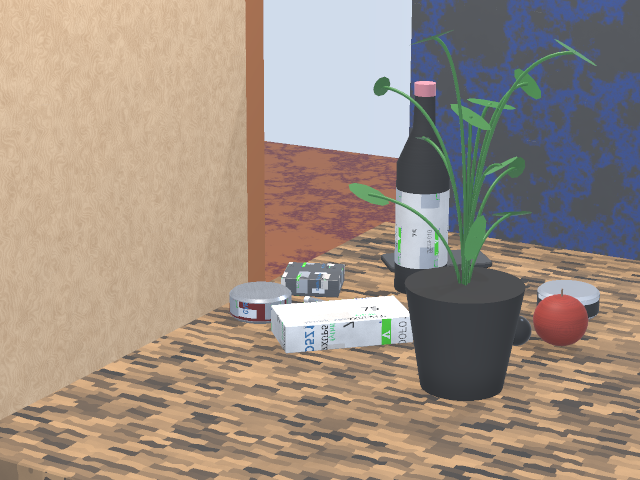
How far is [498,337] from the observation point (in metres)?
1.62

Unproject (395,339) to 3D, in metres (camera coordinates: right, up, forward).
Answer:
(0.098, -0.129, 1.829)

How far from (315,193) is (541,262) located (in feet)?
13.75

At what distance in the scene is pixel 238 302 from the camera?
1900 millimetres

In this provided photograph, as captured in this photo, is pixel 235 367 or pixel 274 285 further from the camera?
pixel 274 285

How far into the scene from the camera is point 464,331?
161.0 centimetres

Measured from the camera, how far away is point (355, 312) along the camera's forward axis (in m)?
1.84

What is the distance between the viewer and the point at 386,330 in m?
1.82

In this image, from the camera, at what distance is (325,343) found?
180.5 cm

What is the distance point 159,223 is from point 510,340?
2.731ft

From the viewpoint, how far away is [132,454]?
59.31 inches

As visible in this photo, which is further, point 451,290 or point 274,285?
point 274,285

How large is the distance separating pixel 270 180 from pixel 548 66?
4317 millimetres

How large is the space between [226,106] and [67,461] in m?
1.06

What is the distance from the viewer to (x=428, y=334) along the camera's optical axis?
163.3cm

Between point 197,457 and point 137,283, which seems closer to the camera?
point 197,457

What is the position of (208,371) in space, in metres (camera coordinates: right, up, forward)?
(-0.137, -0.162, 1.736)
